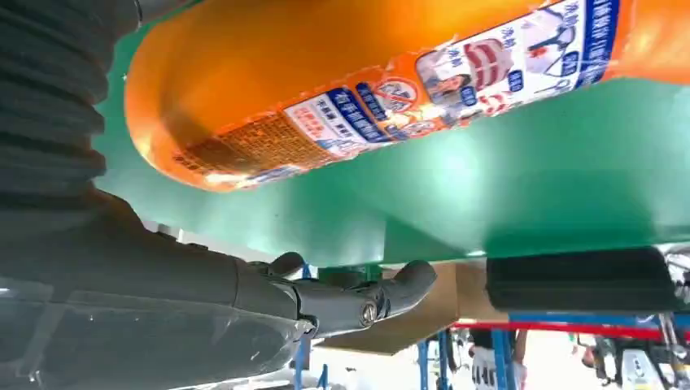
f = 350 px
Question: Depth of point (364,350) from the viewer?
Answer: approximately 567 mm

